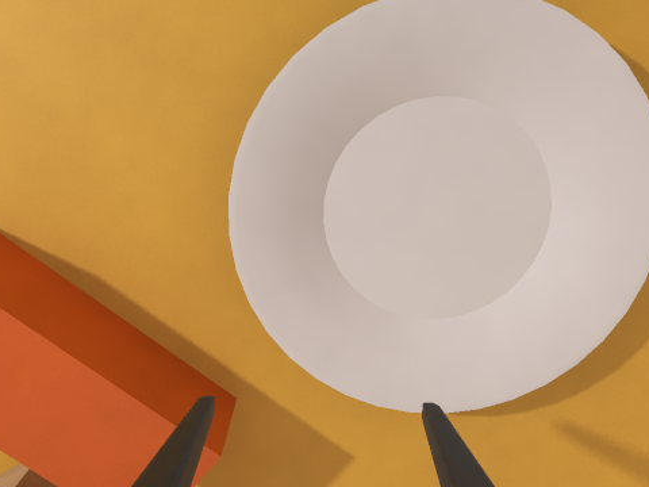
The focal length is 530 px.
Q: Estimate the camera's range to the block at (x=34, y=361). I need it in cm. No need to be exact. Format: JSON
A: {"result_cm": 16}
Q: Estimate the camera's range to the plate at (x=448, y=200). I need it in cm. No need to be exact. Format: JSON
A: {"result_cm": 18}
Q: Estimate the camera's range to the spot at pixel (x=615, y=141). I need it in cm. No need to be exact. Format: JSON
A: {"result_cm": 17}
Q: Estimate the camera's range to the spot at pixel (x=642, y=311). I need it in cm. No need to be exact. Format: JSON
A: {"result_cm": 20}
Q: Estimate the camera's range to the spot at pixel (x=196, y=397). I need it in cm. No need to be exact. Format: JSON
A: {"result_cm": 19}
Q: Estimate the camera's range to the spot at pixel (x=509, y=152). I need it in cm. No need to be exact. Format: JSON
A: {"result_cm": 18}
